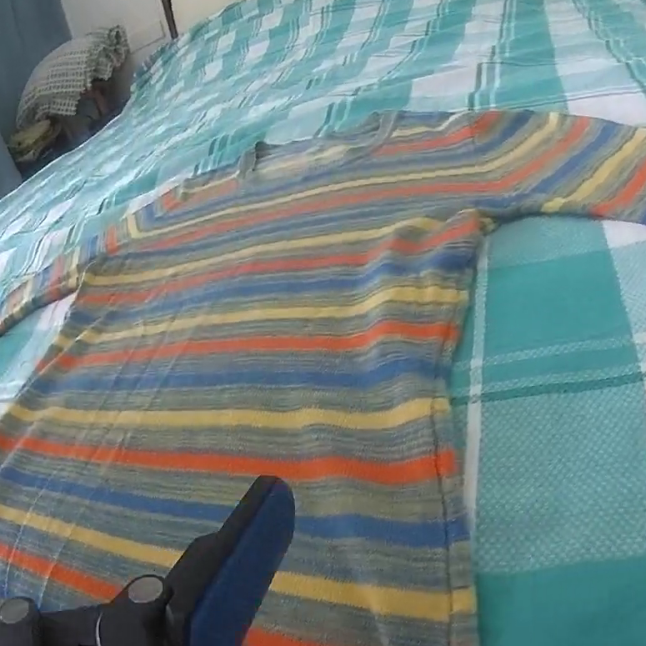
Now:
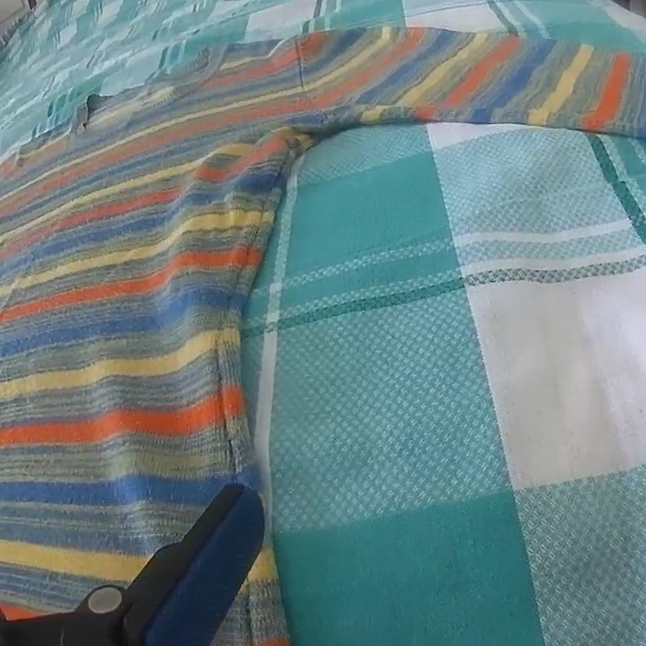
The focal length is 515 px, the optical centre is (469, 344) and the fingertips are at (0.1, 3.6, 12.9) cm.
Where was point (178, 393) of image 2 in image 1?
[392, 448]
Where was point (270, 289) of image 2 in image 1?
[471, 364]
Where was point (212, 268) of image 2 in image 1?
[417, 339]
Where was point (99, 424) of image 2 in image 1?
[308, 465]
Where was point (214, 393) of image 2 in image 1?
[430, 452]
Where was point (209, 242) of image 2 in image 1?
[411, 314]
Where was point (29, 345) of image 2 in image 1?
[223, 381]
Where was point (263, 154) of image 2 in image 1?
[457, 235]
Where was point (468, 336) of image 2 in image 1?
out of view
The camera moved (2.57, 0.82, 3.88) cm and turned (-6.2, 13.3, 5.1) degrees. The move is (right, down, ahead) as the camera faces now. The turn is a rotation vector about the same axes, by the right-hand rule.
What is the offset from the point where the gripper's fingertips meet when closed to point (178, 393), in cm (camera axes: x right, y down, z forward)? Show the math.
Same point in image 1: (392, 448)
Lens distortion: too large to triangulate
Estimated depth ≈ 16.3 cm
Right of the camera ≈ -10.4 cm
Down from the camera ≈ 1.8 cm
From the fingertips = (right, down, depth) - fingertips = (-10.4, 1.8, 16.3) - (0.1, 3.6, 12.9) = (-10.5, -1.8, 3.4) cm
If I closed now, would that point be between the fingertips? no
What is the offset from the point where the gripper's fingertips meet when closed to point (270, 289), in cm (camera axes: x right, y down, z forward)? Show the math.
Same point in image 1: (471, 364)
Lens distortion: too large to triangulate
Estimated depth ≈ 19.9 cm
Right of the camera ≈ -8.1 cm
Down from the camera ≈ -2.2 cm
From the fingertips = (right, down, depth) - fingertips = (-8.1, -2.2, 19.9) - (0.1, 3.6, 12.9) = (-8.2, -5.8, 7.0) cm
If I closed now, would that point be between the fingertips? no
